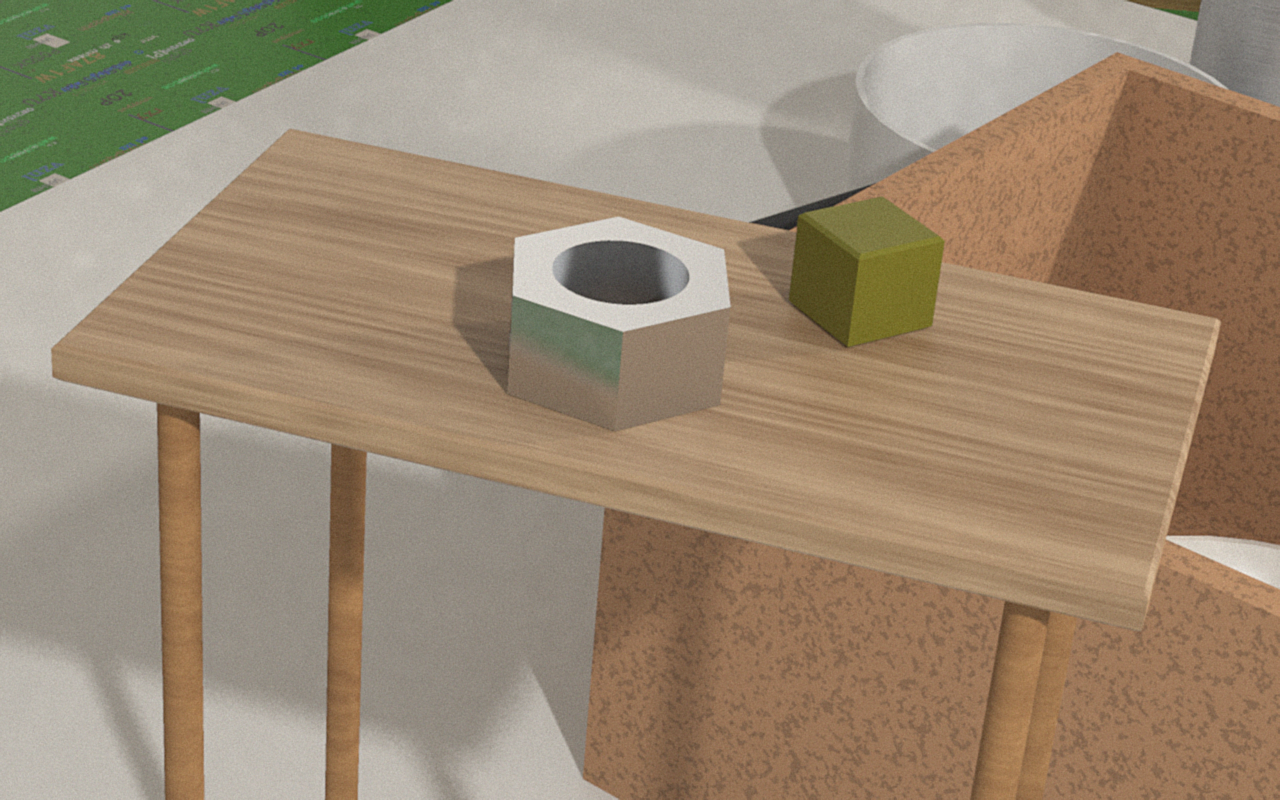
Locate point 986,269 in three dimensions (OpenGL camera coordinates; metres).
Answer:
(0.123, 0.046, -0.939)

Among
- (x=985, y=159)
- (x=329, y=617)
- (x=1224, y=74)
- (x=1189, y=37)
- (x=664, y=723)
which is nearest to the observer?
(x=329, y=617)

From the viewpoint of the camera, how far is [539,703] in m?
0.896

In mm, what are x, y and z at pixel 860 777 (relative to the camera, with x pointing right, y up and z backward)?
(65, -112, -783)

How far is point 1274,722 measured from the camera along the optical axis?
683 millimetres

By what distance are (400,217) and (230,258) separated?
0.126 ft

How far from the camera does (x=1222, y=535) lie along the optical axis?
1.015 metres

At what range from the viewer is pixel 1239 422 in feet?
3.280

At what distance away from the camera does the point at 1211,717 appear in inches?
27.35

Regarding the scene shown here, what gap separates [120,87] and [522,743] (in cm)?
247.9

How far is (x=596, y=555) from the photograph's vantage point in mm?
977

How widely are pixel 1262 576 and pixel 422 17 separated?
635 millimetres

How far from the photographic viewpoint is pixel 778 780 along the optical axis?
0.806m

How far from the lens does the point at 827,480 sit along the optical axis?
0.458m

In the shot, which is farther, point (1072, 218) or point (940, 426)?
point (1072, 218)

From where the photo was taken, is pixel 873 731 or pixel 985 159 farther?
pixel 985 159

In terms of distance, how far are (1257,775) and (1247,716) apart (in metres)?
0.017
